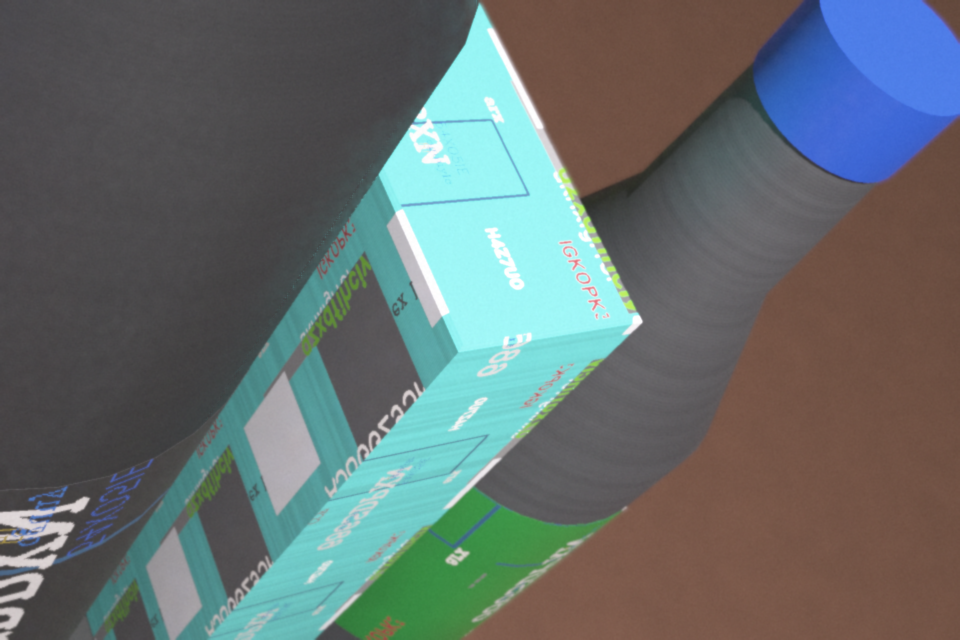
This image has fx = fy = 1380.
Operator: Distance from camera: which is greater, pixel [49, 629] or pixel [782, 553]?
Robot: Given pixel [49, 629] and pixel [782, 553], the farther one from the lens is pixel [782, 553].
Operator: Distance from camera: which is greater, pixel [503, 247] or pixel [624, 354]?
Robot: Given pixel [503, 247] and pixel [624, 354], the farther one from the lens is pixel [624, 354].
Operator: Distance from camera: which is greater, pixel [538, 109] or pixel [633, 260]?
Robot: Given pixel [538, 109] and pixel [633, 260], the farther one from the lens is pixel [538, 109].
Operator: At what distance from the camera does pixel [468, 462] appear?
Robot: Pixel [468, 462] appears at a camera distance of 0.251 m.
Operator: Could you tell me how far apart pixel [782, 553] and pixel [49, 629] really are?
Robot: From pixel [782, 553] to pixel [49, 629] it is 1.569 m.
